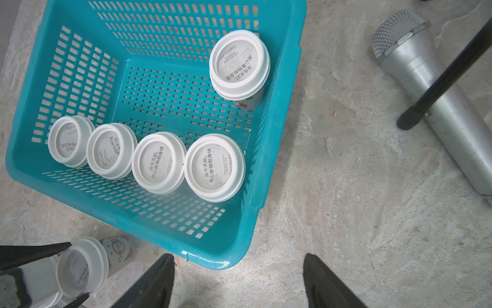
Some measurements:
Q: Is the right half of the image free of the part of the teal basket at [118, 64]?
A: yes
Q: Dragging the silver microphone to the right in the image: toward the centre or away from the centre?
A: away from the centre
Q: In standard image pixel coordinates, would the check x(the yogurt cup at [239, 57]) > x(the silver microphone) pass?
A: no
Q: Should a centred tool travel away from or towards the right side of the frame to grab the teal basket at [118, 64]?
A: away from
